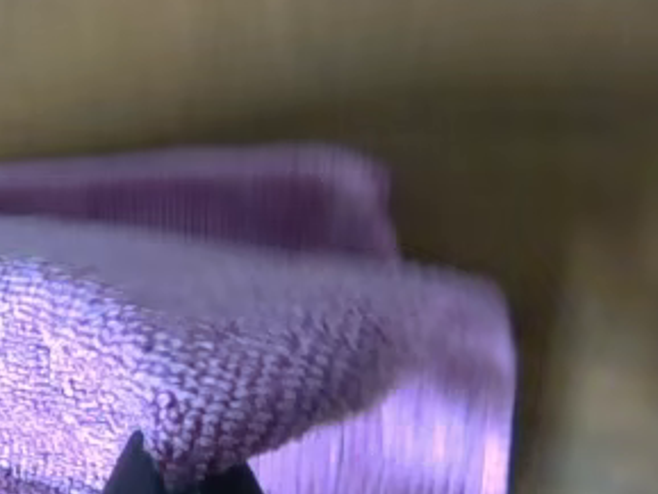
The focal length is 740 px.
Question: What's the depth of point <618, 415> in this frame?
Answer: 5.5 in

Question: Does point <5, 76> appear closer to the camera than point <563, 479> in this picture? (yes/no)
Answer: no

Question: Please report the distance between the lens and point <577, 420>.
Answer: 5.6 in

